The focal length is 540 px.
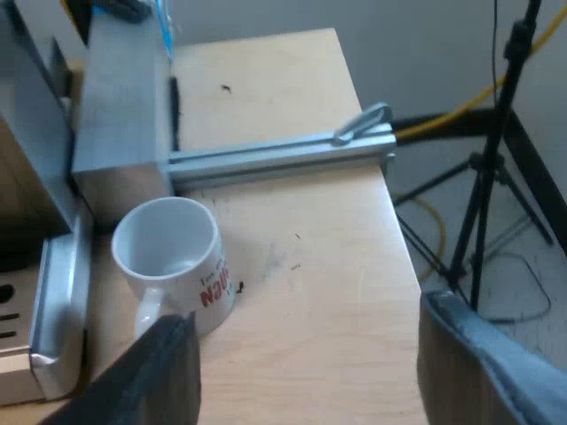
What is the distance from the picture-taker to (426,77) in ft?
5.076

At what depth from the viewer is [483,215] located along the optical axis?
1.087 metres

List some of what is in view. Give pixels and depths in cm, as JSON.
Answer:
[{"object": "tripod", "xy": [483, 186], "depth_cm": 105.9}, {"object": "wooden table", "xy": [328, 266], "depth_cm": 51.3}, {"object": "white mug", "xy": [205, 286], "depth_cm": 43.0}, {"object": "aluminium rail", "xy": [283, 155], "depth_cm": 56.6}]

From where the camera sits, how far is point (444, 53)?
4.905ft

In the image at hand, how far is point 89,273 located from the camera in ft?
1.716

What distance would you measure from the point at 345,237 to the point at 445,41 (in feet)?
3.668

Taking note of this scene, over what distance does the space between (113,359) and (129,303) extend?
55 millimetres

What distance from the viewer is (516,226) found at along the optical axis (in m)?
1.509

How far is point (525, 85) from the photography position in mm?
1521

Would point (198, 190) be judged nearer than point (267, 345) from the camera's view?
No

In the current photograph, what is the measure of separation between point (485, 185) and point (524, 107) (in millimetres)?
649

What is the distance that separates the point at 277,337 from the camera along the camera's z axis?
0.470 metres

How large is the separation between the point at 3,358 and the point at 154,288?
4.88 inches

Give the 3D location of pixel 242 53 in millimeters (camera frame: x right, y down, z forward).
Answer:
(-67, -229, 736)

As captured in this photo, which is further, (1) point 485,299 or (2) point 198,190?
(1) point 485,299

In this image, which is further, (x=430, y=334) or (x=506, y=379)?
(x=430, y=334)

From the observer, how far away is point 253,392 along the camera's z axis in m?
0.440

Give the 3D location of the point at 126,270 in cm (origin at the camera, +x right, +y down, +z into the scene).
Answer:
(-12.4, 3.6, 40.7)
